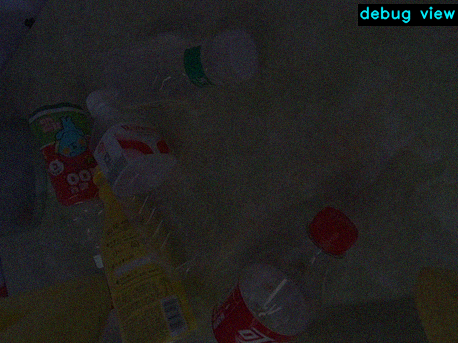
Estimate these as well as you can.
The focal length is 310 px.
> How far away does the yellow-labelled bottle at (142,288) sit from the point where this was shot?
Approx. 280 mm.
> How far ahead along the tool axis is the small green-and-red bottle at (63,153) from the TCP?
Approx. 268 mm.
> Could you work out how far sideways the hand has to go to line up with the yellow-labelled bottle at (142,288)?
Left 105 mm.
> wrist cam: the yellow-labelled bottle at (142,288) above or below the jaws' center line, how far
Down 147 mm.
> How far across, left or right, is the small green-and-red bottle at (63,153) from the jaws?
Left 231 mm.
